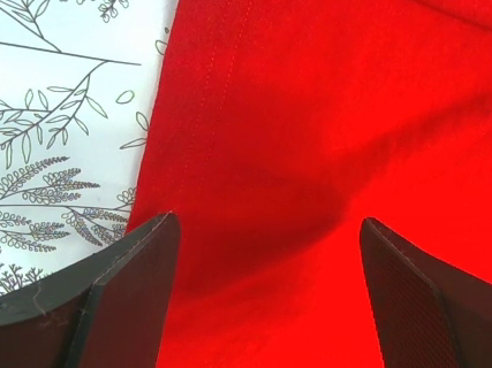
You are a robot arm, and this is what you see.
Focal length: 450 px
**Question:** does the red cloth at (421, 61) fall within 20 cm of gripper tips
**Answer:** yes

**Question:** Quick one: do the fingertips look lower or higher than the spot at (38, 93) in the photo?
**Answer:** lower

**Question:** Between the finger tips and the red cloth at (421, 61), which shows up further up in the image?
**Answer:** the red cloth at (421, 61)

